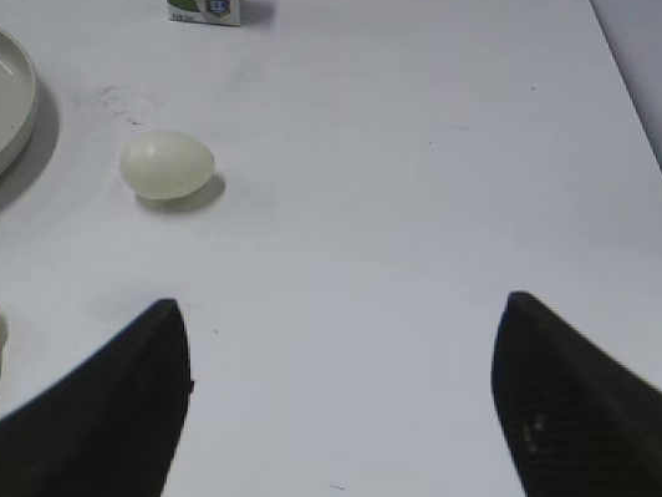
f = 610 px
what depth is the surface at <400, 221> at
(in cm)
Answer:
About 44.0cm.
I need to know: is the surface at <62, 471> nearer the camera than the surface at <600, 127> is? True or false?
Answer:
true
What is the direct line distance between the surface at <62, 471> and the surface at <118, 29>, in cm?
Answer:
Best guess: 57.7cm.
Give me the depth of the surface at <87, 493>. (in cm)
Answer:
It's roughly 7.8cm from the lens.
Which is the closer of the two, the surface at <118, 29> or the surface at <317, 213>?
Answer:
The surface at <317, 213>, it seems.
